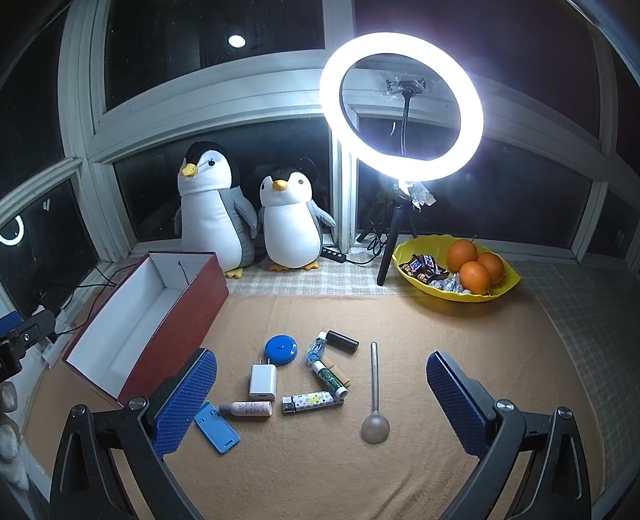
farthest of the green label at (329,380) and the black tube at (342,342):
the black tube
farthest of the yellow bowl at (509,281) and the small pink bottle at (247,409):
the yellow bowl
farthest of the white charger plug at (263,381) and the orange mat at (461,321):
the orange mat
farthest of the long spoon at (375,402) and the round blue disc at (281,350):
the round blue disc
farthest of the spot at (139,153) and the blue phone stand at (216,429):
the spot at (139,153)
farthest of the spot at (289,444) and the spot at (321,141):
the spot at (321,141)
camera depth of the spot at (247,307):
457 mm
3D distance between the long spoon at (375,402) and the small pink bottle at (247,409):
172 mm
